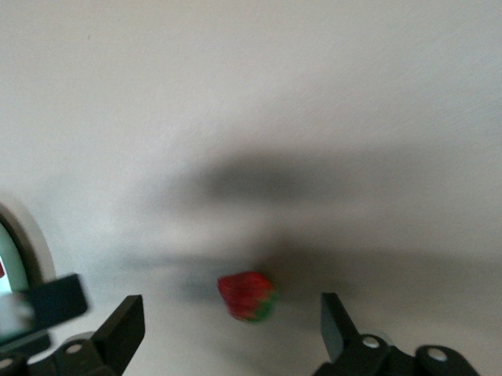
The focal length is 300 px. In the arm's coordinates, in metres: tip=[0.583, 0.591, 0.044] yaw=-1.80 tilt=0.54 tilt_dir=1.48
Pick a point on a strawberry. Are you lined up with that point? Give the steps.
Strawberry: at (248, 295)
Spot straight below the gripper: (271, 267)
Error right in the image ≈ -0.010 m
Error up in the image ≈ -0.017 m
Image right, in the arm's axes = (cos(yaw), sin(yaw)) = (cos(-1.80), sin(-1.80)) = (-0.227, -0.974)
Image up, in the arm's axes = (-sin(yaw), cos(yaw)) = (0.974, -0.227)
Move = error right × image right + error up × image up = -0.010 × (-0.227, -0.974) + (-0.017) × (0.974, -0.227) = (-0.014, 0.014) m
Goal = tip + move = (0.583, 0.591) + (-0.014, 0.014) = (0.569, 0.605) m
Distance to move = √((-0.014)² + 0.014²) = 0.01980 m
Lined up (within 0.02 m)? 0.01980 < 0.02, so yes
